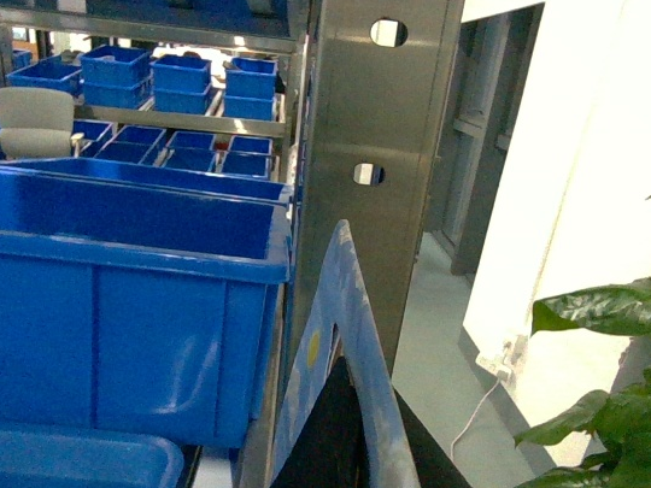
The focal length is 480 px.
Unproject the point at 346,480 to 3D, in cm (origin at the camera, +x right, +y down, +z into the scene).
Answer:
(0.3, 3.3, 6.6)

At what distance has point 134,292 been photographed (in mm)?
359

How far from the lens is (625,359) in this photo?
1287mm

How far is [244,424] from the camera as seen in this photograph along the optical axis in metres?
0.398

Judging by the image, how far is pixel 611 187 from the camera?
1.314 meters

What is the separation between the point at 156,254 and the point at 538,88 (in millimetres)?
1635

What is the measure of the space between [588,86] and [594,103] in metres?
0.062

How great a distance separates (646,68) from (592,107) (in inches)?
6.98

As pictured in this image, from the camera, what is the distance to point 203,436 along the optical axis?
39.8 centimetres

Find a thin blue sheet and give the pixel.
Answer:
[338,310]

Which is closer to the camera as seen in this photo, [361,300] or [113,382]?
[361,300]

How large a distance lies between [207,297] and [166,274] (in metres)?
0.035

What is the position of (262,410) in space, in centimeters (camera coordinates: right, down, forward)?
(-5.7, 15.2, 43.2)

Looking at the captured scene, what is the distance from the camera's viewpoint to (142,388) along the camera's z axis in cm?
38.1

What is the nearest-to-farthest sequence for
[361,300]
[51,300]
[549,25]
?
[361,300]
[51,300]
[549,25]

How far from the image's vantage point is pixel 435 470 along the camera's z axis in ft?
0.221

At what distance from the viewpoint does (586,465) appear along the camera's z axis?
3.330 feet

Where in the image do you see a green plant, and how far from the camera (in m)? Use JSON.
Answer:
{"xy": [644, 416], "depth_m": 0.846}

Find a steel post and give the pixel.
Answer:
(386, 104)
